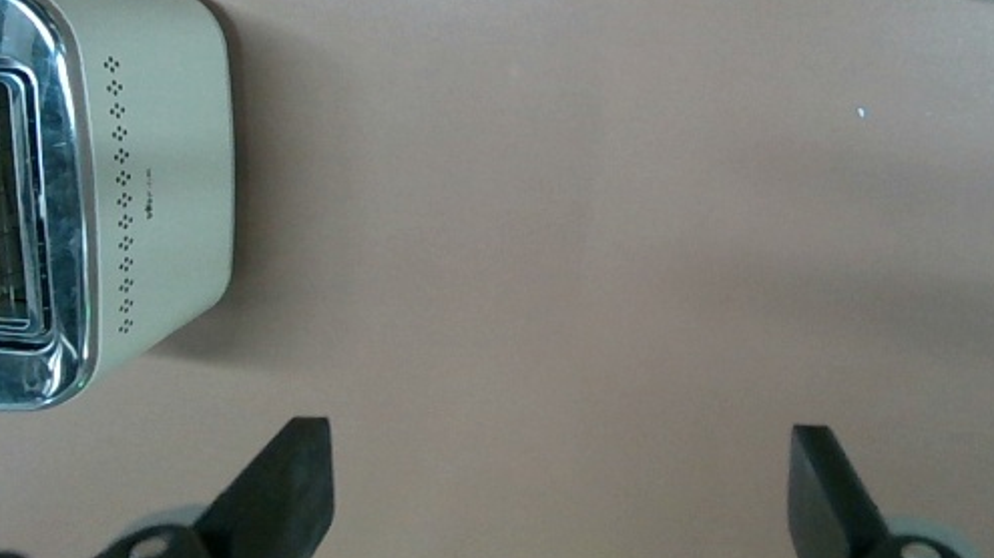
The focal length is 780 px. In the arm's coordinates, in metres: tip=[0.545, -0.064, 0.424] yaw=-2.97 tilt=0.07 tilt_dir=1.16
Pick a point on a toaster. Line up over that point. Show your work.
Toaster: at (97, 125)
Spot straight below the gripper: (618, 174)
Error right in the picture ~ -0.284 m
Error up in the picture ~ 0.055 m
Picture right, in the arm's axes = (cos(yaw), sin(yaw)) = (cos(-2.97), sin(-2.97)) = (-0.985, -0.171)
Picture up, in the arm's axes = (-sin(yaw), cos(yaw)) = (0.171, -0.985)
Move = error right * picture right + error up * picture up = -0.284 * (-0.985, -0.171) + 0.055 * (0.171, -0.985) = (0.289, -0.006) m
Target = tip + move = (0.545, -0.064) + (0.289, -0.006) = (0.834, -0.070) m
Length of the move = sqrt(0.289**2 + (-0.006)**2) = 0.289 m
Lined up before moving (within 0.02 m)? 0.289 >= 0.02, so no
